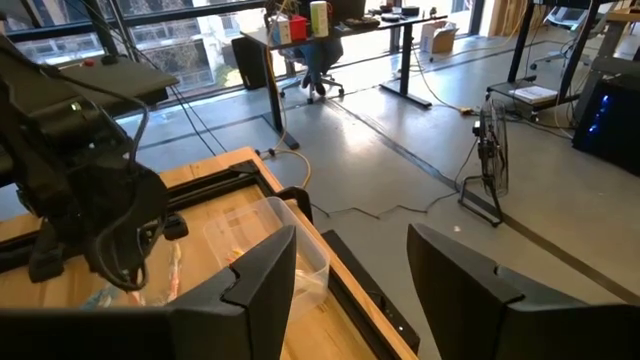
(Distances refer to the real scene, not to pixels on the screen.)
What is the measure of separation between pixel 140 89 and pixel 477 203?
179.7cm

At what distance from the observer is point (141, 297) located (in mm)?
516

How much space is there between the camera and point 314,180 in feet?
7.50

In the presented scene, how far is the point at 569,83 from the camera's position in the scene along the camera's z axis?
273.8cm

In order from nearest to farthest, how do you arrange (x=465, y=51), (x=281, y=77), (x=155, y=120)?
1. (x=155, y=120)
2. (x=281, y=77)
3. (x=465, y=51)

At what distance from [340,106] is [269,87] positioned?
36.14 inches

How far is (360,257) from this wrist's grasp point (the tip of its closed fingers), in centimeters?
162.6

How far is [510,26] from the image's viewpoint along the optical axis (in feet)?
16.28

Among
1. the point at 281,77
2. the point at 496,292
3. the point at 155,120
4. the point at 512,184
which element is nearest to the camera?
the point at 496,292

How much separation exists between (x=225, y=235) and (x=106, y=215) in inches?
10.01

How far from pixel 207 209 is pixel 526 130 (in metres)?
2.77

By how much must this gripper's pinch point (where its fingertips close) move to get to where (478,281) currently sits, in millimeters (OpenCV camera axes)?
(21, 2, -43)

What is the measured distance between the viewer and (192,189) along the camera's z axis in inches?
28.99

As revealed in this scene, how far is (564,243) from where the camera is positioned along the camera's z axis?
1.65 metres

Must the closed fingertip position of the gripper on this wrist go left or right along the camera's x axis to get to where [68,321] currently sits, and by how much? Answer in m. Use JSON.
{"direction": "left", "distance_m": 0.038}

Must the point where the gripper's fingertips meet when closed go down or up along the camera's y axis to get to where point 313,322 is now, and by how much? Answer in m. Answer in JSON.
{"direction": "down", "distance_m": 0.187}

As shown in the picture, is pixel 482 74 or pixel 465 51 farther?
pixel 465 51

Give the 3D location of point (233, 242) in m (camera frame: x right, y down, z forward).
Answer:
(-0.174, 0.118, 0.605)

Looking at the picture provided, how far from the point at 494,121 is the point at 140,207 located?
1772 millimetres

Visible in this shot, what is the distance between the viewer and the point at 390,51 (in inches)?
181.72

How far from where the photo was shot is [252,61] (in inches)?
137.82

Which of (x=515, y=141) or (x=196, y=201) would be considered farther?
(x=515, y=141)

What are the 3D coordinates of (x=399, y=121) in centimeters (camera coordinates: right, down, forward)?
(66.5, -52.8, 294.2)

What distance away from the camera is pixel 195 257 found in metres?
0.58

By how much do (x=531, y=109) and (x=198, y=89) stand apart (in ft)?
11.07

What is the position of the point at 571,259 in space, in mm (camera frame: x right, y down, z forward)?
(1196, 390, 1564)

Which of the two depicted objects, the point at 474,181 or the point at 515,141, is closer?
the point at 474,181
